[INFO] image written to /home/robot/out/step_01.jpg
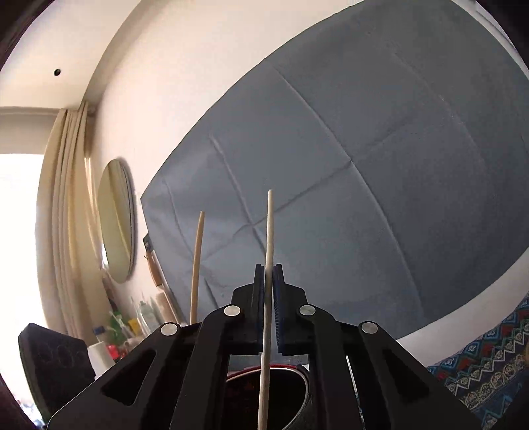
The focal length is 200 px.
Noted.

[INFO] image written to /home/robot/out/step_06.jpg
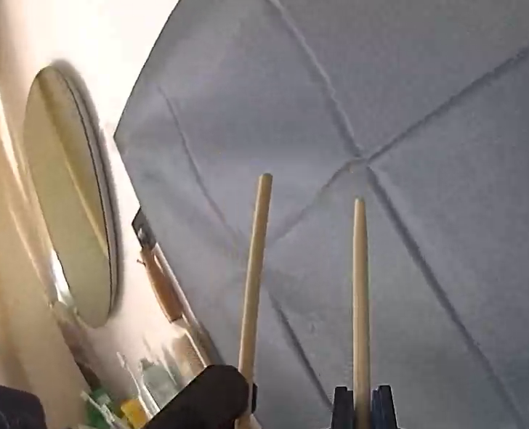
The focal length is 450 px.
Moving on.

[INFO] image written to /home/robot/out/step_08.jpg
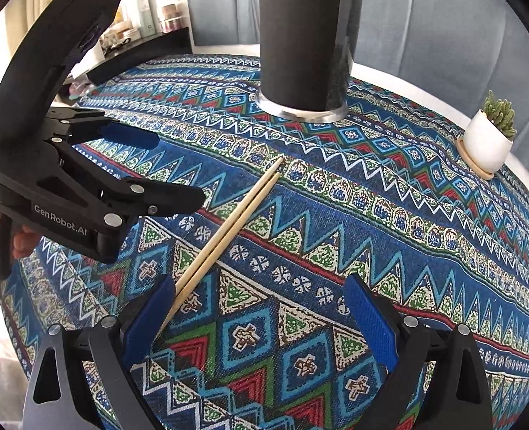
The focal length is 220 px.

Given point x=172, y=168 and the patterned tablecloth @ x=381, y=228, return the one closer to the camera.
The patterned tablecloth @ x=381, y=228.
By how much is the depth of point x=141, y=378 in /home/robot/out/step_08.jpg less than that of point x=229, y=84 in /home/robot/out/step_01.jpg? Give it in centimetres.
31.4 centimeters.
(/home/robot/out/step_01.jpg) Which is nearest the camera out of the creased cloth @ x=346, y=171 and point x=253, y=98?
The creased cloth @ x=346, y=171.
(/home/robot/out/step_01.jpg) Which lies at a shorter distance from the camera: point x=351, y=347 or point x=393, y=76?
Point x=351, y=347.
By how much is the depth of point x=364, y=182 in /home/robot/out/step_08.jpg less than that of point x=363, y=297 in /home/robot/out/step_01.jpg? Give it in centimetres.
11.5 centimeters.
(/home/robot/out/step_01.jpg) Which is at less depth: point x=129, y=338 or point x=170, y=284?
Point x=170, y=284.
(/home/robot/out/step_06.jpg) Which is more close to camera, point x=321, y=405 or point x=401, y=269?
Point x=401, y=269.
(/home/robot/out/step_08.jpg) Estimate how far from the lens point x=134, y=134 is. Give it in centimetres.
16.2 centimeters.
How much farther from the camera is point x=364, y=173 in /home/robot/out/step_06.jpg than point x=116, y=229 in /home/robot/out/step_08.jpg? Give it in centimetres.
28.0 centimeters.
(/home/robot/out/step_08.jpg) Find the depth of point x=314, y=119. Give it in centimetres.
21.6 centimeters.
